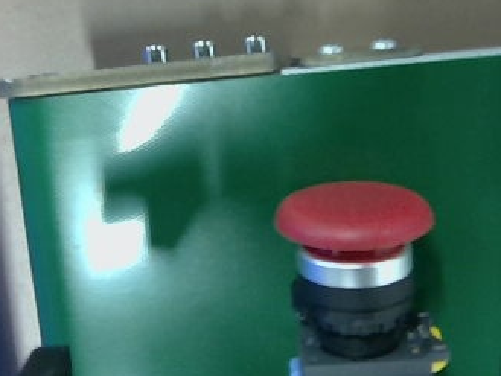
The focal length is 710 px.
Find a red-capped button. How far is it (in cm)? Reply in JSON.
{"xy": [367, 218], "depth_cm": 18.9}
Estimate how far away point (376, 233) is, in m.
0.187
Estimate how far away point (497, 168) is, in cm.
19.6
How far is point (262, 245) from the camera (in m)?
0.201
